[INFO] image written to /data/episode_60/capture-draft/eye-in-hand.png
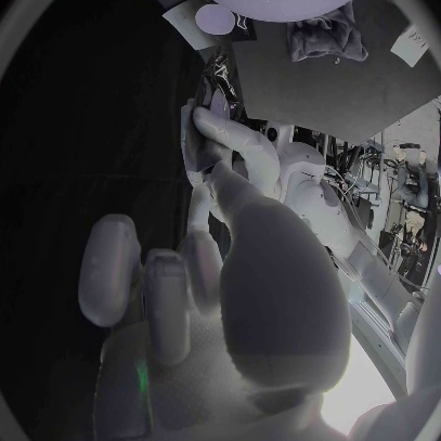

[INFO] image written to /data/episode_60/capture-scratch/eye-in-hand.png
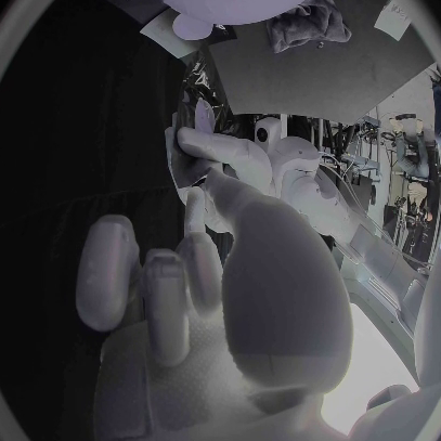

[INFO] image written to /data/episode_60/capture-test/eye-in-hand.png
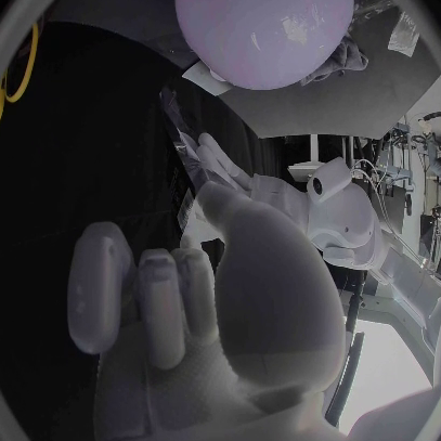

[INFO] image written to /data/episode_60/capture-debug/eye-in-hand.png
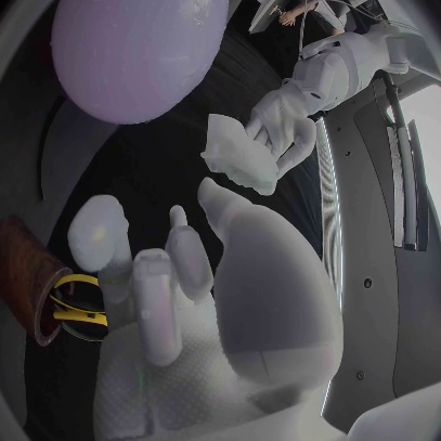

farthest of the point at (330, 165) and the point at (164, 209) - the point at (330, 165)
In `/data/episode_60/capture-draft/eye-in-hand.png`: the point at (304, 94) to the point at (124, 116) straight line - 64.2 centimetres
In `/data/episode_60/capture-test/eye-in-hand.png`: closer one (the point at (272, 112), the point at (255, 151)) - the point at (272, 112)
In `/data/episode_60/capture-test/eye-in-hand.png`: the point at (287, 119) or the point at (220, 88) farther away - the point at (287, 119)
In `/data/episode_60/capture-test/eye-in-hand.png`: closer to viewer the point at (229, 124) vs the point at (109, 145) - the point at (109, 145)
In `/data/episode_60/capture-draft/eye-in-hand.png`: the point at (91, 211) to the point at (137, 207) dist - 22.0 centimetres
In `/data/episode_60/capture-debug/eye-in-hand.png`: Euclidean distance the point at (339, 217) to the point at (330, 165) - 74.2 centimetres
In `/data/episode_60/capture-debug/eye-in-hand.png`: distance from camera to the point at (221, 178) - 80.0 centimetres
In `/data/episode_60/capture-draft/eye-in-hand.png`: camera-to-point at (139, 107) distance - 49.1 centimetres
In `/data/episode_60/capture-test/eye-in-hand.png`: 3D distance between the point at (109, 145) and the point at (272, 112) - 59.8 centimetres
